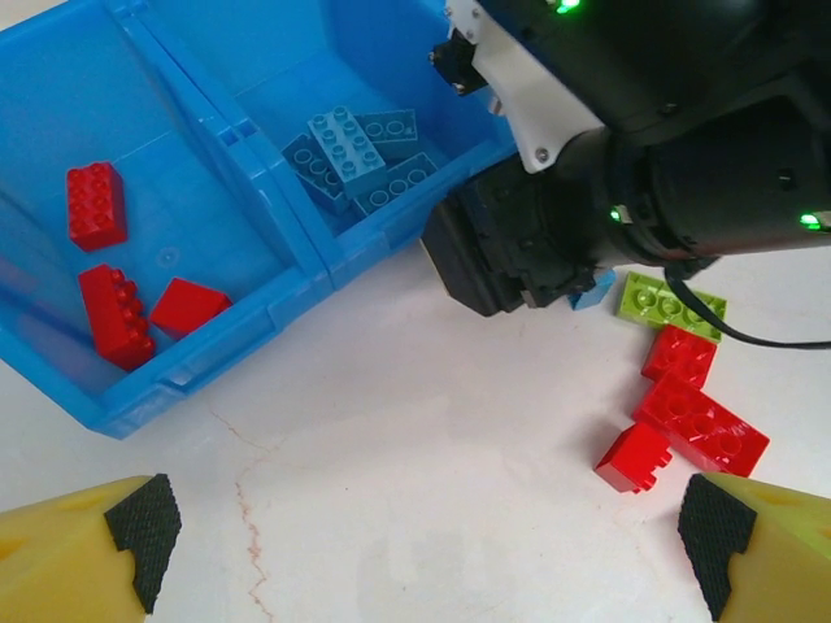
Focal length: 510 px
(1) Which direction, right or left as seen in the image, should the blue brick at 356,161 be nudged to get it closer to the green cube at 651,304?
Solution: right
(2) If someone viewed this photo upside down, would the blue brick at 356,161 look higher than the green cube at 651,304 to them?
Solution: no
